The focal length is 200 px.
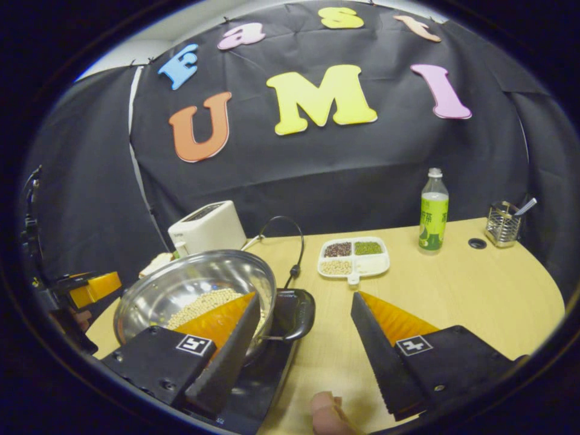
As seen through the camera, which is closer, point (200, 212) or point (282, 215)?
point (200, 212)

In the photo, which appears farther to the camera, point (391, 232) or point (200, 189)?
point (200, 189)

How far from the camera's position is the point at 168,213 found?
761 millimetres

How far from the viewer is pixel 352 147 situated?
58.7cm

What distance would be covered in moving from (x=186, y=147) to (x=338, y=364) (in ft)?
2.873

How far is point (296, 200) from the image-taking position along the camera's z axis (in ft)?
2.264

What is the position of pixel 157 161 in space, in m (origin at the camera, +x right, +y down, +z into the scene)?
(-0.583, -0.282, 0.672)

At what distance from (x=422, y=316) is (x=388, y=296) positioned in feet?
0.266

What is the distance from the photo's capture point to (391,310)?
0.327 ft

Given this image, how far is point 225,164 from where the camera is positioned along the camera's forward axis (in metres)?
0.690

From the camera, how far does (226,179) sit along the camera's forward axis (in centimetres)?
71.1

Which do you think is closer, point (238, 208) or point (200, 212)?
point (200, 212)

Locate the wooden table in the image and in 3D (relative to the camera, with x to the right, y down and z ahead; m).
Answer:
[460, 296], at (0.300, 0.158, 0.214)

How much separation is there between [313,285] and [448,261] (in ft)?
1.029

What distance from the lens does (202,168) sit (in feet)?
2.309

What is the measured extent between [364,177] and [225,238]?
0.491m

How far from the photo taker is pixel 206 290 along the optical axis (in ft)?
0.949

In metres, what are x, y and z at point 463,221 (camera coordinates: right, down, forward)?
(0.557, 0.009, 0.441)
